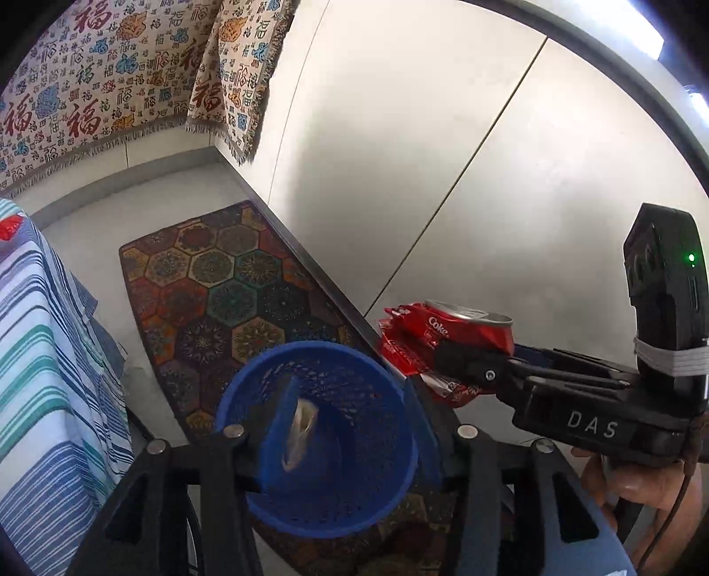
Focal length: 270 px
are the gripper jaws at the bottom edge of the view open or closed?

open, jaws apart

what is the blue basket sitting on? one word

rug

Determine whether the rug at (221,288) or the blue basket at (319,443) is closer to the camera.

The blue basket is the nearer one.

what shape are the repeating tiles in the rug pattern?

hexagons

